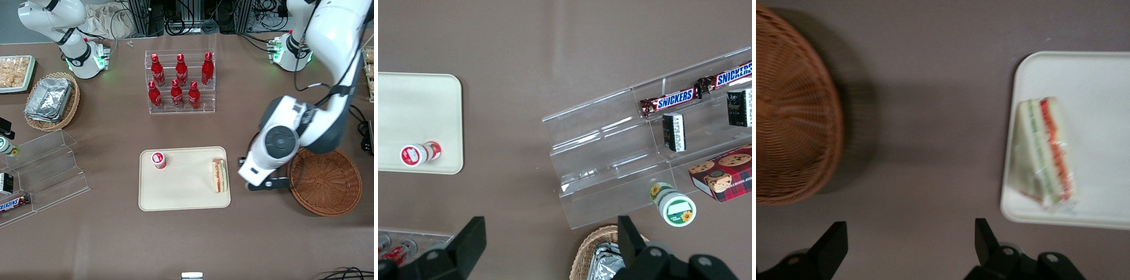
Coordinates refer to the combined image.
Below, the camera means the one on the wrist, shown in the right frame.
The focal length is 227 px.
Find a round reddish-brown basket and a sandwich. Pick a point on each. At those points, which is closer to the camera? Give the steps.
Round reddish-brown basket: pixel (791, 117), depth ≈ 35.0 cm
Sandwich: pixel (1045, 153), depth ≈ 30.0 cm
Comparison: 30.0 < 35.0
Closer to the camera: sandwich
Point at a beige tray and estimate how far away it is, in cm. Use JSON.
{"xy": [1100, 87], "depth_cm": 31.1}
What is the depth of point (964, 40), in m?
0.309
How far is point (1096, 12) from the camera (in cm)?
28.5
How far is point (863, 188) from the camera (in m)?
0.398
